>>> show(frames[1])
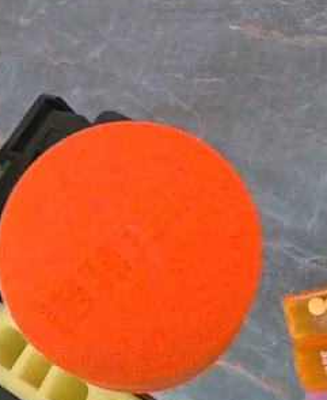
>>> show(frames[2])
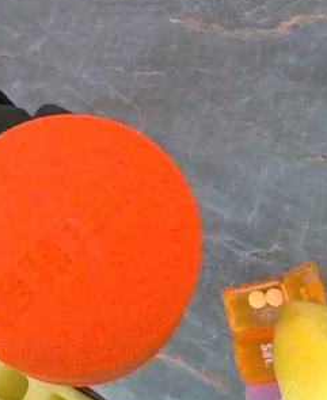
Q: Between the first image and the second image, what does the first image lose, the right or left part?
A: right
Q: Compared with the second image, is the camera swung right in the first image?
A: no
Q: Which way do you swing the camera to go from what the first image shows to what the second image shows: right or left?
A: right
